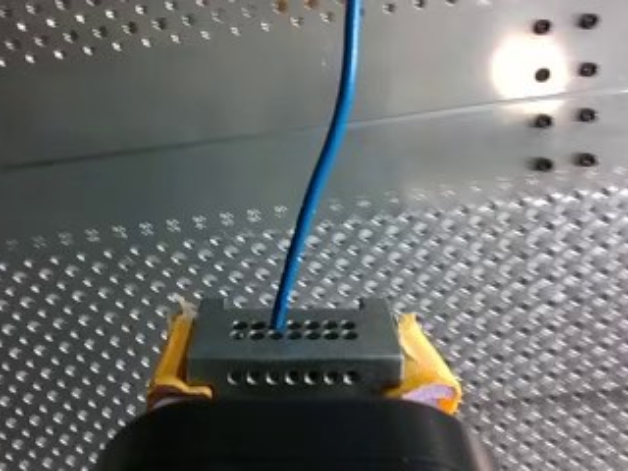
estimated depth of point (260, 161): 417 mm
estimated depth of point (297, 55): 399 mm
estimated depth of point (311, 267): 440 mm
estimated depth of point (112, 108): 403 mm
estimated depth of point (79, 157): 412 mm
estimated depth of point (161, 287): 441 mm
